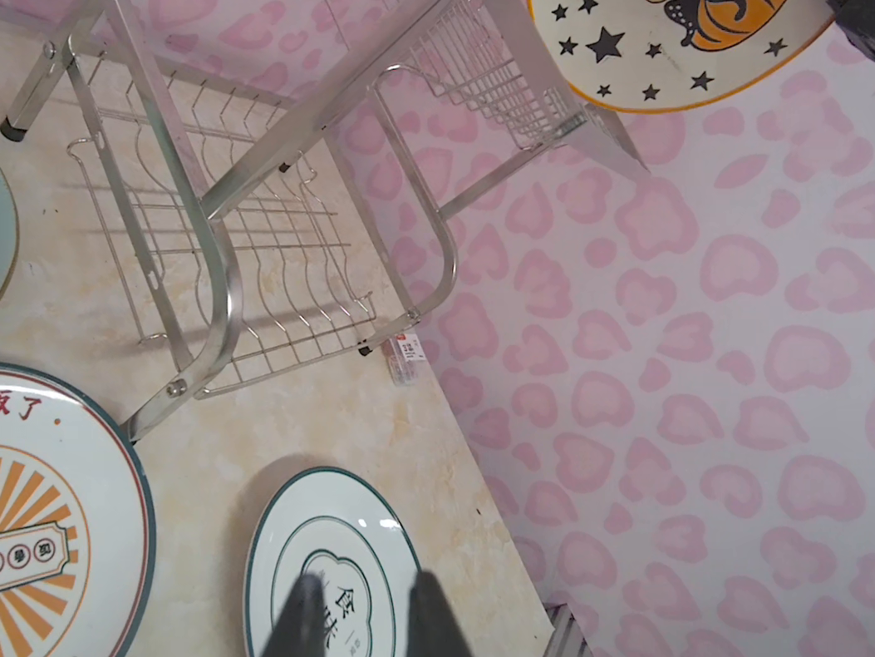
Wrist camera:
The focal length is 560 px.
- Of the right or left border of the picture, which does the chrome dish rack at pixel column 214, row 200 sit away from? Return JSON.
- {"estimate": "right"}
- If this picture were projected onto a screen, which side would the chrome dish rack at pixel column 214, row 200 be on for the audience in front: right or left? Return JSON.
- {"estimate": "left"}
